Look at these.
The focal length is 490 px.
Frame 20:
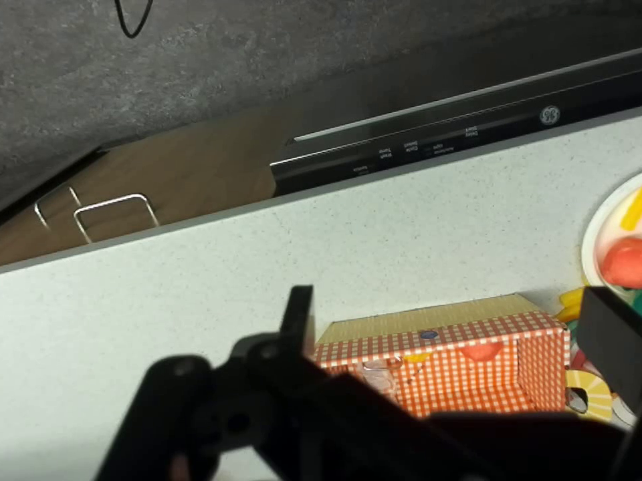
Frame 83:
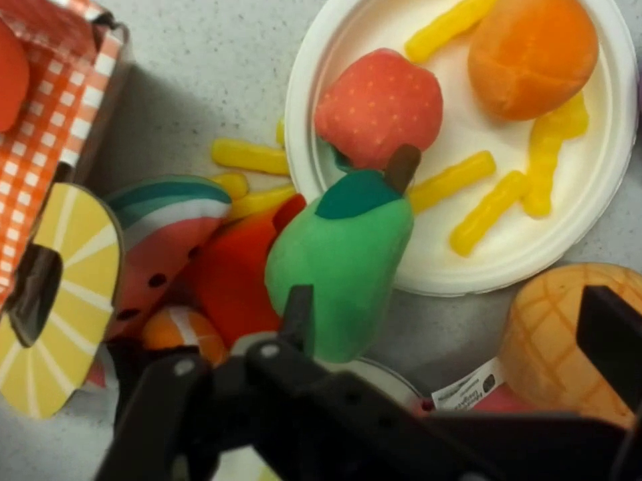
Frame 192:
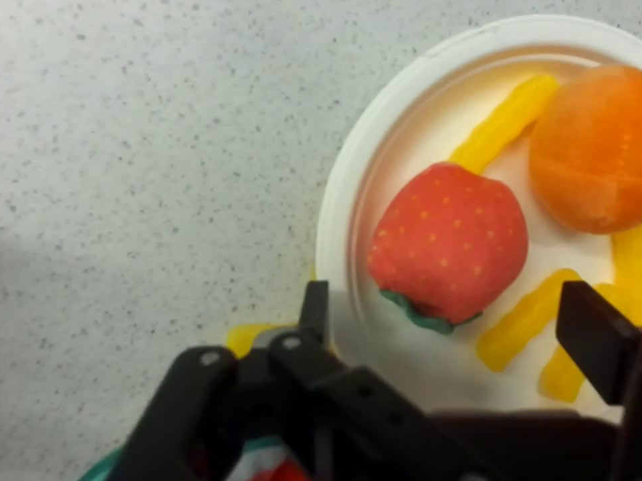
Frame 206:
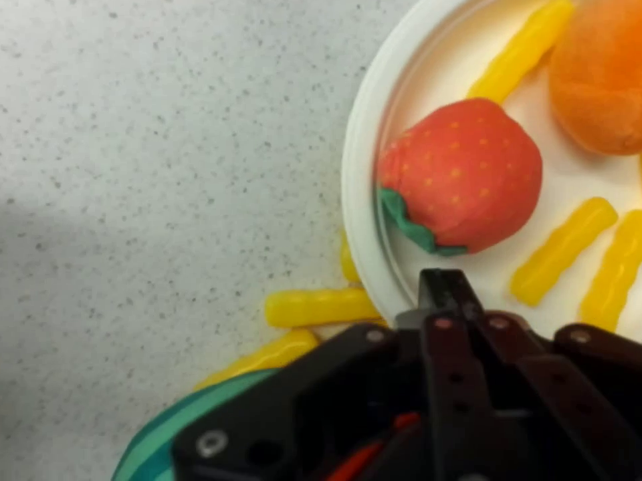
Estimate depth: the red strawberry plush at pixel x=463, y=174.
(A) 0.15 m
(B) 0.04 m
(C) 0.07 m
(A) 0.15 m
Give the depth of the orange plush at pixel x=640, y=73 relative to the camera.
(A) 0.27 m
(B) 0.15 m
(B) 0.15 m
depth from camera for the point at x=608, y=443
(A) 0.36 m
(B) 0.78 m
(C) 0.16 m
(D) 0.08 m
(D) 0.08 m
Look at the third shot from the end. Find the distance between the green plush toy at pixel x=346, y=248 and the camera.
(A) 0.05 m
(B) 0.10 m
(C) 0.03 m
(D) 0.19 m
(D) 0.19 m
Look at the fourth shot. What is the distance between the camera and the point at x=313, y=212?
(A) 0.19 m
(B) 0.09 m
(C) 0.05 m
(A) 0.19 m
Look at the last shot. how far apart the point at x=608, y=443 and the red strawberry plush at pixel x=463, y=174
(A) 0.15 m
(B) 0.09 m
(B) 0.09 m
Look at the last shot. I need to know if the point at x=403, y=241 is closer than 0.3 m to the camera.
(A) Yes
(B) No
(A) Yes
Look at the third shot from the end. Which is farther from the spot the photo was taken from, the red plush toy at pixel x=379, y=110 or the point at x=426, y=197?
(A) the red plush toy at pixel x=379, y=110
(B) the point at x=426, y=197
(B) the point at x=426, y=197
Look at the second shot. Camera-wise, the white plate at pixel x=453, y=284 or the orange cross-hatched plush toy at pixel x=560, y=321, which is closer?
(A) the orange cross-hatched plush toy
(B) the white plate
(A) the orange cross-hatched plush toy
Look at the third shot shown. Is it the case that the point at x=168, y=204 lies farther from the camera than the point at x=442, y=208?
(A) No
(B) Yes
(B) Yes
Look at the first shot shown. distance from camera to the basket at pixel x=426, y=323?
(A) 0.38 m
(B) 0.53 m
(B) 0.53 m
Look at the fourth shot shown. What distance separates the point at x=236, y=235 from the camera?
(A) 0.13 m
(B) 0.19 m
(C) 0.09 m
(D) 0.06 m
(B) 0.19 m
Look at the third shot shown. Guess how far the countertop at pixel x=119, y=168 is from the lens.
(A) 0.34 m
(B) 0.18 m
(B) 0.18 m
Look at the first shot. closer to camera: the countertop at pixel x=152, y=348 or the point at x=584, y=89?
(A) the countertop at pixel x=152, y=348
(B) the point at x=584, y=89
(B) the point at x=584, y=89
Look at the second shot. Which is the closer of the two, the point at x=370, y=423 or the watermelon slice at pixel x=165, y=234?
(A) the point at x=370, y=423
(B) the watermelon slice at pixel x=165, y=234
(A) the point at x=370, y=423
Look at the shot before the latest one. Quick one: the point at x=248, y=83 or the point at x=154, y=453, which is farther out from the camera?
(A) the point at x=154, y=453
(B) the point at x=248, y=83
(B) the point at x=248, y=83
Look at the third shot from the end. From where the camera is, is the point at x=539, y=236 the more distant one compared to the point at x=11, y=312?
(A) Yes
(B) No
(A) Yes
